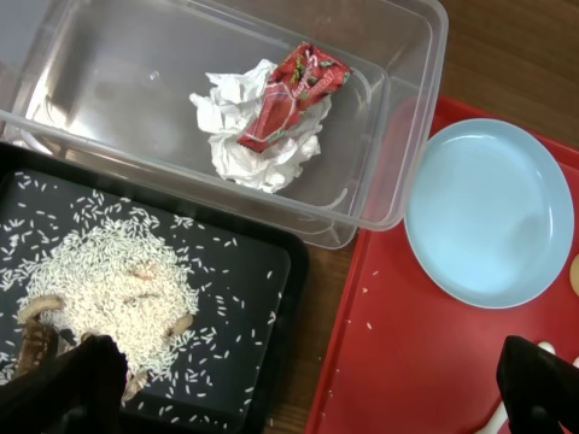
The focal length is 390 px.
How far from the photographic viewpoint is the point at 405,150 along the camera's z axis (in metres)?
0.29

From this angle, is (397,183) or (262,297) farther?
(262,297)

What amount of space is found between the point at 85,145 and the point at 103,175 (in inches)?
2.72

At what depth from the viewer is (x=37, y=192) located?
1.085ft

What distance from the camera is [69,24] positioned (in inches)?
13.84

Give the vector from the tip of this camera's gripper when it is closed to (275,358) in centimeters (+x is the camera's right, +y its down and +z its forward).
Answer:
(-1.6, 8.6, 23.7)

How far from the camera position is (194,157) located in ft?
1.15

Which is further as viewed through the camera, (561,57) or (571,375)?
(561,57)

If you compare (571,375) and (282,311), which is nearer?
(571,375)

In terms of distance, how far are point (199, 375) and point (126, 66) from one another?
276mm

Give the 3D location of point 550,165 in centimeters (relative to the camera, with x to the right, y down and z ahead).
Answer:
(26.8, -5.3, 38.4)

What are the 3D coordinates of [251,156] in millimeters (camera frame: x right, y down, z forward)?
(-30, -48, 313)

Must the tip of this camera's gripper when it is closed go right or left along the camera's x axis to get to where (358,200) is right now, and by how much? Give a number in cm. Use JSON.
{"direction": "right", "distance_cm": 6.0}

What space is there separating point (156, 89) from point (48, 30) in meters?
0.10

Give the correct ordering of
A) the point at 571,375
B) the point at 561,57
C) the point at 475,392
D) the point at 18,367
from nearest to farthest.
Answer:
1. the point at 571,375
2. the point at 18,367
3. the point at 475,392
4. the point at 561,57

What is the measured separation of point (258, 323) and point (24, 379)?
0.28 meters

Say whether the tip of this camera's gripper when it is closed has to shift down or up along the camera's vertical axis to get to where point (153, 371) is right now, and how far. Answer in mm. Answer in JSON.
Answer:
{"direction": "down", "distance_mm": 92}

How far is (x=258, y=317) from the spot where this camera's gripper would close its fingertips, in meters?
0.25

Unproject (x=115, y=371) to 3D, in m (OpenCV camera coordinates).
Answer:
(-0.041, 0.037, 0.094)

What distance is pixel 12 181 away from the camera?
32.9cm

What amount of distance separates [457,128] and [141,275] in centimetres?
32.6

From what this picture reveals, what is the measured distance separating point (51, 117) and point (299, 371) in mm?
304

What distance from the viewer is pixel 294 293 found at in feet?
1.12

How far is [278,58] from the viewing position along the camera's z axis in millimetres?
372

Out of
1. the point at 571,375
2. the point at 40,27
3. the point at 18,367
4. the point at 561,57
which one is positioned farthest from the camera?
the point at 561,57

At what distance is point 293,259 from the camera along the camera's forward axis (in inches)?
13.70

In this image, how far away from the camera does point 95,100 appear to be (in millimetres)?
347
